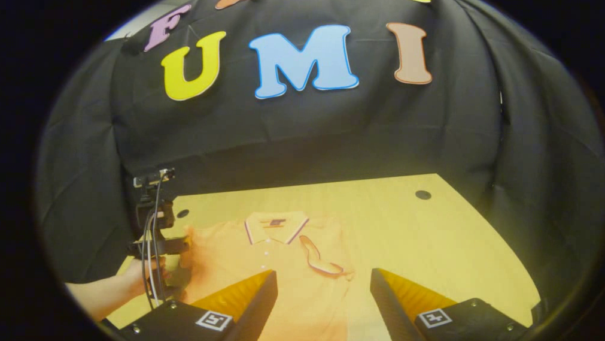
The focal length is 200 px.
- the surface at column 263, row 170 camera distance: 0.713m.
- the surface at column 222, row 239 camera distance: 0.445m.
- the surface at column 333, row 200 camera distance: 0.572m.
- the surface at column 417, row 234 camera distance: 0.378m.
